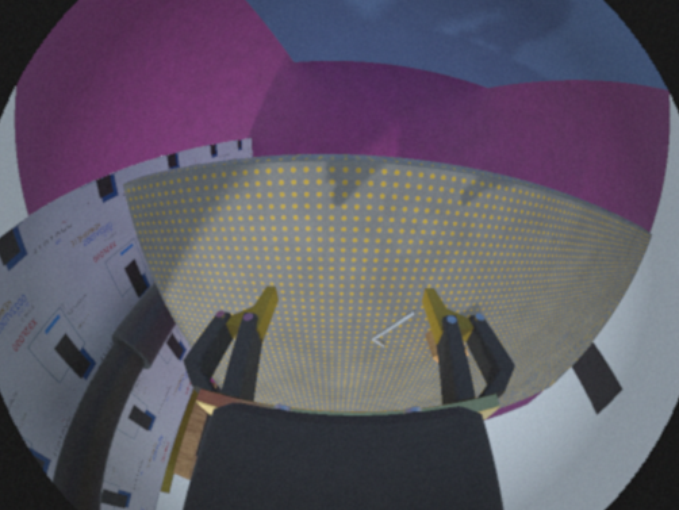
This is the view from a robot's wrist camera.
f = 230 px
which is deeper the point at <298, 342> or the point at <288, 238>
The point at <298, 342>.
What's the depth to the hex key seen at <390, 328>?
0.202 meters.
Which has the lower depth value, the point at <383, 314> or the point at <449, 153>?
The point at <383, 314>.
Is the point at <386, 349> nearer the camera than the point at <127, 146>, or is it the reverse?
The point at <386, 349>.
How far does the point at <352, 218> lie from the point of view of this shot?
0.150 meters.
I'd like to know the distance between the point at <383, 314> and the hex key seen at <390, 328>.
0.019 meters.
